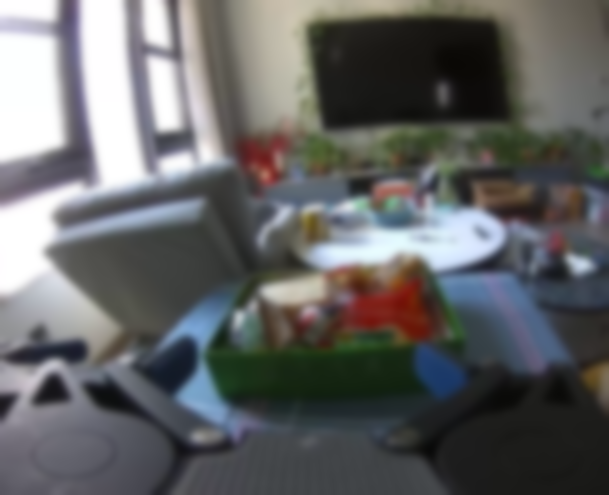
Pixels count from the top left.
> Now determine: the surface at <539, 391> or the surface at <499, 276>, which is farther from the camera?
surface at <499, 276>
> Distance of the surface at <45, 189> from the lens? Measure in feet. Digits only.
3
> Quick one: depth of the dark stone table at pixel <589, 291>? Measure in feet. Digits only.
2
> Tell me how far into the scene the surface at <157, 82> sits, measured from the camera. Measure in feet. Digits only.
6
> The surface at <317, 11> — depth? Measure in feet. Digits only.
7
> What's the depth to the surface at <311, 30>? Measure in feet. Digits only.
7
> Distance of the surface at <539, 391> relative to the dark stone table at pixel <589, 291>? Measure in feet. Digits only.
3
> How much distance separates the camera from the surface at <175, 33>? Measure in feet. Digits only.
7
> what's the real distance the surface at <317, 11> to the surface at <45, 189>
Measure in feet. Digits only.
8
